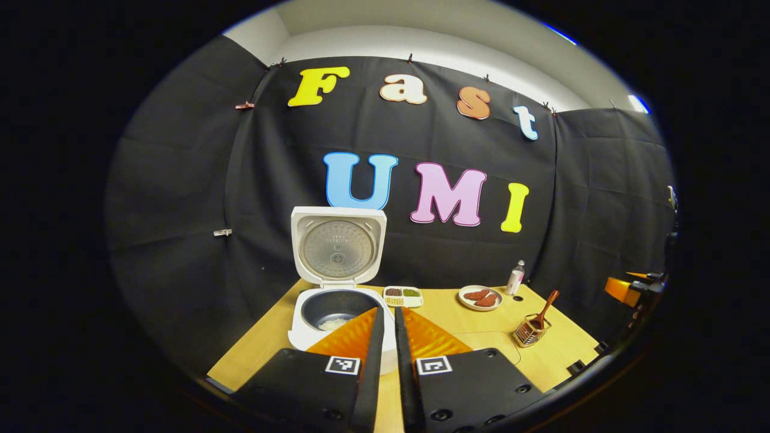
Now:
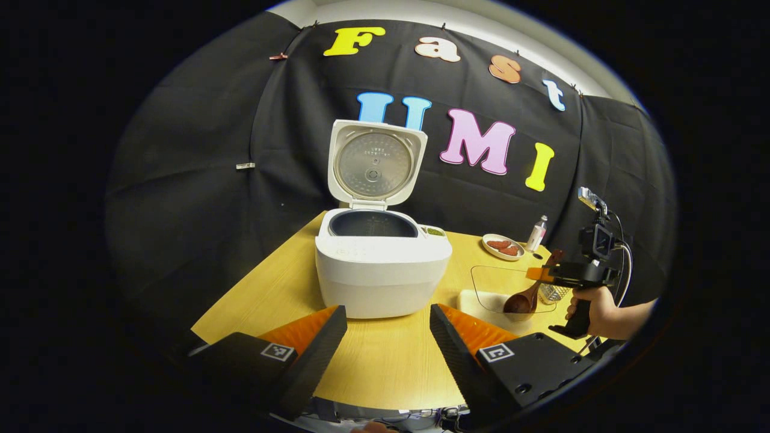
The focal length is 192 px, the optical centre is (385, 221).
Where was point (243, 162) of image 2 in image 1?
[220, 229]
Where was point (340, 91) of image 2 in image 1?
[306, 151]
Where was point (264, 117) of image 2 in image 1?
[236, 180]
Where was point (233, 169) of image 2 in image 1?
[211, 236]
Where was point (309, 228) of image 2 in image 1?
[290, 297]
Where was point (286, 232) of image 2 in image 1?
[272, 293]
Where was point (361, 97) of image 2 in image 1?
[327, 159]
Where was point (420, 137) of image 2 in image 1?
[379, 220]
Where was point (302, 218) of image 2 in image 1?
[284, 281]
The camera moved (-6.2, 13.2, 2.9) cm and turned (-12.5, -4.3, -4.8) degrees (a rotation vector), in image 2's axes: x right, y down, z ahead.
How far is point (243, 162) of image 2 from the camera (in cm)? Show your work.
Match in image 1: (220, 229)
Lens distortion: too large to triangulate
Depth ≈ 69.2 cm
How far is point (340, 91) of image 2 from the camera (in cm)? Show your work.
Match in image 1: (306, 151)
Lens distortion: too large to triangulate
Depth ≈ 68.6 cm
